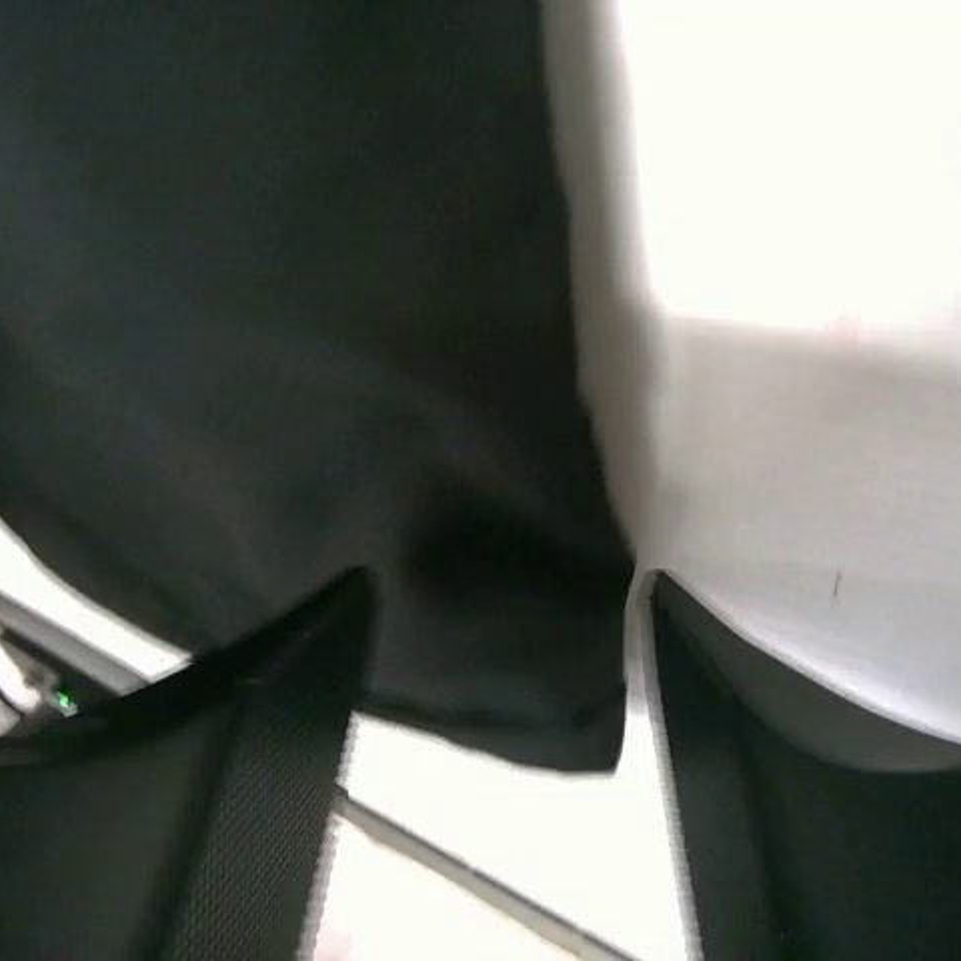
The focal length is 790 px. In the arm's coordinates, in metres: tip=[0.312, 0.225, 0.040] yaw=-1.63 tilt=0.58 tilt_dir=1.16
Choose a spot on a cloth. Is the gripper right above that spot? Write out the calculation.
Cloth: pixel (301, 341)
Going straight down, the gripper lands at: (555, 526)
Error right in the image ≈ -0.057 m
Error up in the image ≈ 0.029 m
Image right, in the arm's axes = (cos(yaw), sin(yaw)) = (cos(-1.63), sin(-1.63)) = (-0.059, -0.998)
Image up, in the arm's axes = (-sin(yaw), cos(yaw)) = (0.998, -0.059)
Move = error right * image right + error up * image up = -0.057 * (-0.059, -0.998) + 0.029 * (0.998, -0.059) = (0.032, 0.055) m
New position = tip + move = (0.312, 0.225) + (0.032, 0.055) = (0.344, 0.280) m
Distance to move = sqrt(0.032^2 + 0.055^2) = 0.064 m
Lined up (within 0.02 m)? 0.064 >= 0.02, so no
